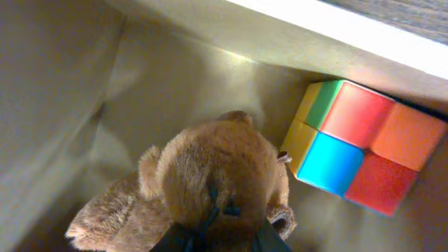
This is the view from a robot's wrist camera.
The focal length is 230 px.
**Question:** If a laser pointer's dot moved from the brown plush toy to the colour cube at (361, 141) on a screen displaying this picture, would it travel right or left?
a: right
b: left
**Answer:** a

**Question:** Would sliding the colourful cube at (413, 131) rightward in the image start closing the horizontal gap to the brown plush toy?
a: no
b: yes
**Answer:** a

**Question:** Suppose the robot wants the colourful cube at (413, 131) to leave its view as fast as possible. Should it rotate the camera left or right?
a: left
b: right
**Answer:** a

